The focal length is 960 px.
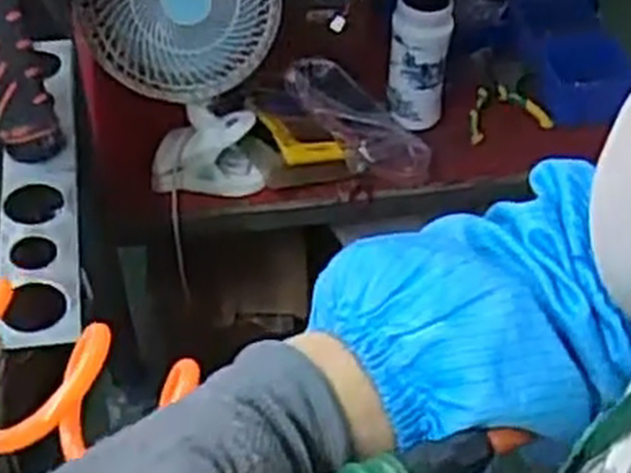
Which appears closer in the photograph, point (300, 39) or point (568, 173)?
point (568, 173)

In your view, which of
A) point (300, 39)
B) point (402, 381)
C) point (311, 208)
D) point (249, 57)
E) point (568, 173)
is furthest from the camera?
point (300, 39)

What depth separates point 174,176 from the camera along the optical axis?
1114 millimetres

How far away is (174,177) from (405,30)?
0.32 m

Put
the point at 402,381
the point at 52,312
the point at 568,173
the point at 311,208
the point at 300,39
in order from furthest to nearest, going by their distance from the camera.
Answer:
the point at 300,39, the point at 311,208, the point at 52,312, the point at 568,173, the point at 402,381

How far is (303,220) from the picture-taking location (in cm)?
116.5

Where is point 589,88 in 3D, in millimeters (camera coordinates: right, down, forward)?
(360, -194, 1236)

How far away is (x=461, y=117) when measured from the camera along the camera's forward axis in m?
1.22

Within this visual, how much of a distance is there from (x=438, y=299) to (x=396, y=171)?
79.8cm

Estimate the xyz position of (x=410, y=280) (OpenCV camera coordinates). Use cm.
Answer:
(3.6, 1.6, 35.7)

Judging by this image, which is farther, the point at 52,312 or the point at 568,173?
the point at 52,312

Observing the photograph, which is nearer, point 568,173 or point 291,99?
point 568,173

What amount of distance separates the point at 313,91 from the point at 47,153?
49.1 centimetres

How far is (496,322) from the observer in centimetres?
34.1

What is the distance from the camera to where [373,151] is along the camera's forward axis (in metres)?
1.08

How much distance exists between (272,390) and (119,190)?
0.80 m

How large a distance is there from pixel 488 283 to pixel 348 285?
5.4 centimetres

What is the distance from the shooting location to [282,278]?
124.1cm

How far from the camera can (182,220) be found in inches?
44.05

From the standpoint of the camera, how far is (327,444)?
1.074ft

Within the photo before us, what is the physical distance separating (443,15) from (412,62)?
0.07m

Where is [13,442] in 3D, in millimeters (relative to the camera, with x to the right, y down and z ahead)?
(-107, 74, 348)

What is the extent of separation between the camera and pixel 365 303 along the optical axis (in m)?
0.36
